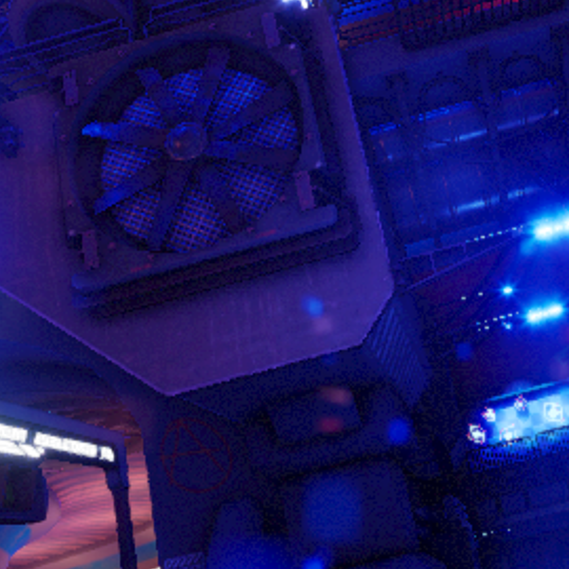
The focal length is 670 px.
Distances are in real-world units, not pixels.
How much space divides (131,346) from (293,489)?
159 inches

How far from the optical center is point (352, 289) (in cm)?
1067

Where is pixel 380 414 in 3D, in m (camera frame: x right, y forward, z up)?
(1.82, 12.52, -2.47)

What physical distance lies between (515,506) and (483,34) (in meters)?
15.2

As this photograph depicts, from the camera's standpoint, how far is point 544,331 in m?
29.5

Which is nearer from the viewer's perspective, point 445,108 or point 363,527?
point 363,527

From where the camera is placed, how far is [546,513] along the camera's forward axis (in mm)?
20356

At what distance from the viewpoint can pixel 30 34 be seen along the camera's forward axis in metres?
18.1

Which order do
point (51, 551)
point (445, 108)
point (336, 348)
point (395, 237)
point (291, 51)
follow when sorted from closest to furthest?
point (336, 348) → point (291, 51) → point (445, 108) → point (395, 237) → point (51, 551)

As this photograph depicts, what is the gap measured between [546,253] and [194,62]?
75.7 ft

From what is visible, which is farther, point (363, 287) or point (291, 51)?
point (291, 51)

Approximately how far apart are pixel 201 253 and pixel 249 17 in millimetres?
4037

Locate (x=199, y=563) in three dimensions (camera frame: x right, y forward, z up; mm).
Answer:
(-1850, 14965, -6214)

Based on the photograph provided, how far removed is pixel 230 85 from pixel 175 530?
9.47m

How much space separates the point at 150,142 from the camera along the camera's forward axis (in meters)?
11.8

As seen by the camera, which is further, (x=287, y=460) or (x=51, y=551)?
(x=51, y=551)

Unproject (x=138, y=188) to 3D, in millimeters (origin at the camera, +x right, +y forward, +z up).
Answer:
(-2146, 11695, 1398)

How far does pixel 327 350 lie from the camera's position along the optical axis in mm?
10423

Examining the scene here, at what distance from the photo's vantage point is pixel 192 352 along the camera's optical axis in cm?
1113

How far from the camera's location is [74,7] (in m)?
17.8

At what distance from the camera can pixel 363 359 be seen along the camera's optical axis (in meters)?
11.1

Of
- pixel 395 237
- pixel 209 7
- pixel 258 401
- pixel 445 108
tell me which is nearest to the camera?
pixel 258 401

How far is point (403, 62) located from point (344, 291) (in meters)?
4.53
